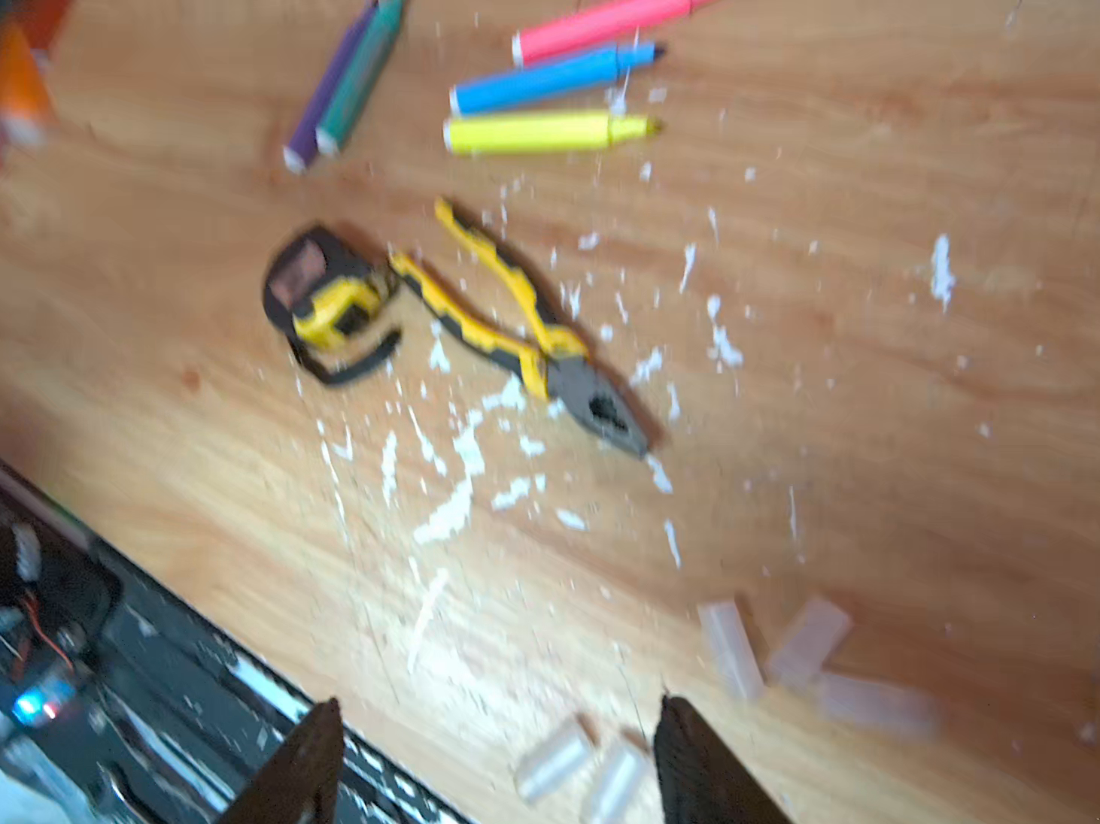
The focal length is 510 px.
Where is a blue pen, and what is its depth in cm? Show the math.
Pixel: (585, 70)
Endpoints: (451, 102), (664, 52)
Apparent size = √((664 − 451)² + (102 − 52)²) = 219 px
True size ≈ 12.1 cm
Depth = focal length × true size ÷ apparent size = 510 × 12.1 ÷ 219 = 28.2 cm
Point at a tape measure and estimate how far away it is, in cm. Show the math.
Pixel: (324, 292)
Endpoints: (286, 247), (383, 363)
Apparent size = √((383 − 286)² + (363 − 247)²) = 151 px
True size ≈ 8.4 cm
Depth = focal length × true size ÷ apparent size = 510 × 8.4 ÷ 151 = 28.4 cm
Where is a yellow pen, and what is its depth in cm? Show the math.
Pixel: (575, 129)
Endpoints: (444, 138), (660, 126)
Apparent size = √((660 − 444)² + (138 − 126)²) = 216 px
True size ≈ 12.2 cm
Depth = focal length × true size ÷ apparent size = 510 × 12.2 ÷ 216 = 28.8 cm
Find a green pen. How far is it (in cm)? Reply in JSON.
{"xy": [360, 77], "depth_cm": 33.2}
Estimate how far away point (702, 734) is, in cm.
8.0
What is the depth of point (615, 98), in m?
0.28
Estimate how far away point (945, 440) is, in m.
0.20
